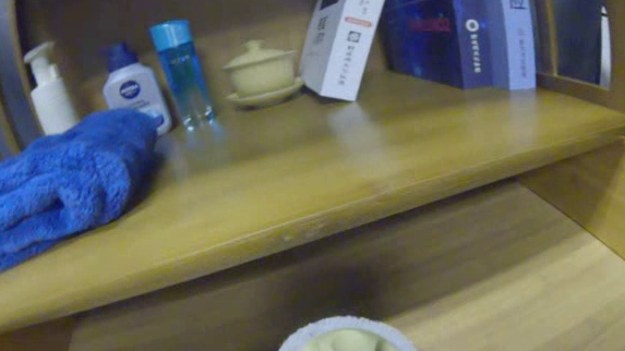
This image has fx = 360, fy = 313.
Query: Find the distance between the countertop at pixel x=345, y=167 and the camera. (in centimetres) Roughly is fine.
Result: 18 cm or so.
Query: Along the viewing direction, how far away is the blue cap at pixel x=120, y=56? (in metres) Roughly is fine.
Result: The camera is 0.33 m from the blue cap at pixel x=120, y=56.
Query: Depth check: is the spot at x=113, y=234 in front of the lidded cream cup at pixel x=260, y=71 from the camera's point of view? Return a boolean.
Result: True
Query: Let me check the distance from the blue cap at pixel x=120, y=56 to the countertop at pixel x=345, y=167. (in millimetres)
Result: Estimated: 315 mm.
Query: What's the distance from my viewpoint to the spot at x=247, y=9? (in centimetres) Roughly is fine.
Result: Somewhere near 41 cm.
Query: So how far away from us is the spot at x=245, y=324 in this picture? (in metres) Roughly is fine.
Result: The depth is 0.23 m.
